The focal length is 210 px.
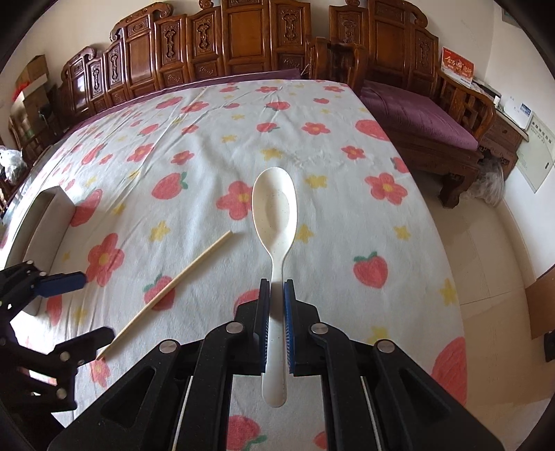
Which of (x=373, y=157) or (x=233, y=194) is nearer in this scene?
(x=233, y=194)

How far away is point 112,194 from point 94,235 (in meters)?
0.07

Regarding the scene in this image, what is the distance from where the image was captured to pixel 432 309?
148 millimetres

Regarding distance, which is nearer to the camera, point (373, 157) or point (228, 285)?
point (228, 285)

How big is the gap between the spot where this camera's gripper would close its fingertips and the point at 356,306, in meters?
0.07

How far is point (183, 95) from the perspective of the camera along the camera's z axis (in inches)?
18.48

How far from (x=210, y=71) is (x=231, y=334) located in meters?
1.33

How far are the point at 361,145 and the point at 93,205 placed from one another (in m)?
0.42

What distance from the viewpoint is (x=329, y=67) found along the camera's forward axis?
0.51m

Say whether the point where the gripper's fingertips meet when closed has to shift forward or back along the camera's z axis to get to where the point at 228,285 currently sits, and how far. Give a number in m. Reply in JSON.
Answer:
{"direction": "forward", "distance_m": 0.042}

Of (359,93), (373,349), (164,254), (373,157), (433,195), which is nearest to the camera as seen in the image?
(373,349)

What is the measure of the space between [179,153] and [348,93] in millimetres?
427

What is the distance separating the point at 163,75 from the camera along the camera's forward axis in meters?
0.90

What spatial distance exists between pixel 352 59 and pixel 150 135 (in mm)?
711

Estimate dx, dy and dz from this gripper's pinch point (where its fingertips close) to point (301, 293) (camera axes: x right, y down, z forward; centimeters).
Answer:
(1.9, 1.1, 3.6)

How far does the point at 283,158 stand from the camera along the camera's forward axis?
0.26 metres

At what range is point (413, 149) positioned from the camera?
635 mm

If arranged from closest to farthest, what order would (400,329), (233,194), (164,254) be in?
(400,329)
(164,254)
(233,194)

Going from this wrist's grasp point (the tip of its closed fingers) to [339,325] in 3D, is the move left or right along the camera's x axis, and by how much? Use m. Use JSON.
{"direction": "right", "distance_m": 0.047}

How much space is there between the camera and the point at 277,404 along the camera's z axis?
0.288ft

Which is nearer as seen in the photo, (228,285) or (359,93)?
(228,285)

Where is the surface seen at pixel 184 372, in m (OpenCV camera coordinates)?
(-0.034, 0.051, 0.062)

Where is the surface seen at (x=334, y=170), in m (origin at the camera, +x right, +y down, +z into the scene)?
(0.071, -0.078, 0.248)

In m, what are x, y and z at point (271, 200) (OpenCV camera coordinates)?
(-0.003, -0.024, 0.149)

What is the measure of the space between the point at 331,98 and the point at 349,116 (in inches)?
4.03

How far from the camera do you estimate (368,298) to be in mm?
160

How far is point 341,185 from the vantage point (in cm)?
23.4
